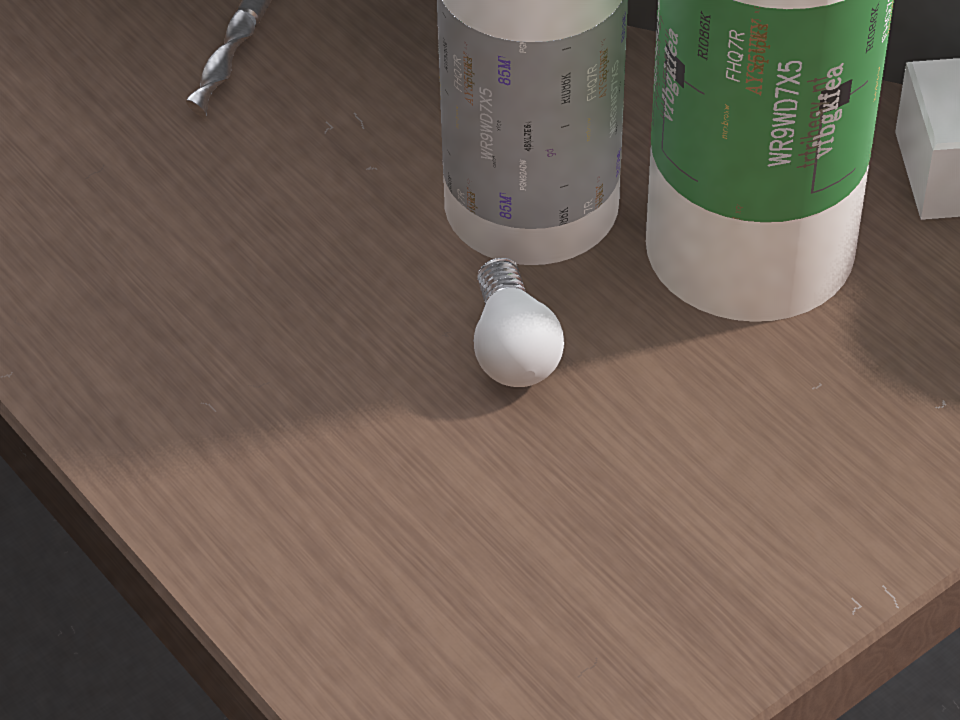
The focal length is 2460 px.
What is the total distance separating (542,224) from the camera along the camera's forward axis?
690 mm

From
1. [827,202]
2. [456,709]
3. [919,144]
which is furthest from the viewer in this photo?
[919,144]

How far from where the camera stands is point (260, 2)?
767 mm

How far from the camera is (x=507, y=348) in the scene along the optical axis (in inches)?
25.82

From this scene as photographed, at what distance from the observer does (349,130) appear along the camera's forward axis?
29.11 inches

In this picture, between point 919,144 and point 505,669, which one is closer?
point 505,669

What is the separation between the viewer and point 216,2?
778mm

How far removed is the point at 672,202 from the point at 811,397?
2.56 inches

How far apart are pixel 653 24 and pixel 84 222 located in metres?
0.19

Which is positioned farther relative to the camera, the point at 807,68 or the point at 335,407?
the point at 335,407

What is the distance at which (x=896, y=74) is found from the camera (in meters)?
0.75

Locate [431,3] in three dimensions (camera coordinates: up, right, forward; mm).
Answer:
(112, -15, 776)

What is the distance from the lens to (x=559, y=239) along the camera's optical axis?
696mm

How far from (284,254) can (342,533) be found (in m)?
0.10

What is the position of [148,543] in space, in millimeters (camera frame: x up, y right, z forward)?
(-48, -86, 640)

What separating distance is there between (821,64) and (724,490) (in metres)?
0.12

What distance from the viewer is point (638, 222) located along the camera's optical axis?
2.339 feet
